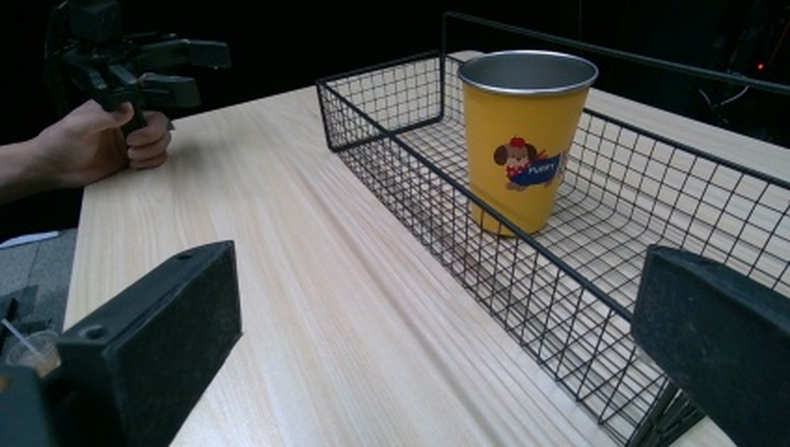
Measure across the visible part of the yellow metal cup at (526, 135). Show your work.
Real size: about 7.0 cm
Edges: (465, 115), (569, 150)
Size in the image = sqrt((569 - 465)^2 + (150 - 115)^2) = 110 px
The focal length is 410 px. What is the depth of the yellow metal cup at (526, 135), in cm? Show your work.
Distance from the camera = focal length * real size / size in the image = 410 * 7.0 / 110 = 26.1 cm
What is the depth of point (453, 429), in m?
0.195
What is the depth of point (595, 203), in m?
0.329
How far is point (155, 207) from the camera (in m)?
0.375
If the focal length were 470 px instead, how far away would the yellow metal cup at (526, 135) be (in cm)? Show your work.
Distance from the camera = focal length * real size / size in the image = 470 * 7.0 / 110 = 29.9 cm
